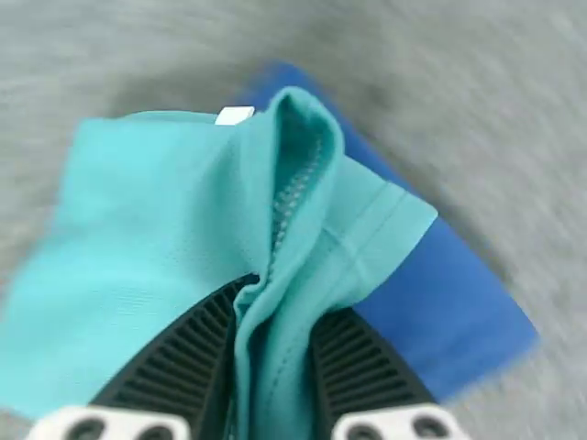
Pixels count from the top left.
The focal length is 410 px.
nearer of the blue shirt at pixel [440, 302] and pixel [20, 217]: blue shirt at pixel [440, 302]
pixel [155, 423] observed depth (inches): 2.9
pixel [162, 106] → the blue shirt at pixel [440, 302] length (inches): 6.8
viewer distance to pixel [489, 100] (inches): 8.5
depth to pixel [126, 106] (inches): 8.7
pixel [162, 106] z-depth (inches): 8.7
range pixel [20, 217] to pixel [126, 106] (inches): 3.3
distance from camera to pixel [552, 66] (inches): 8.5
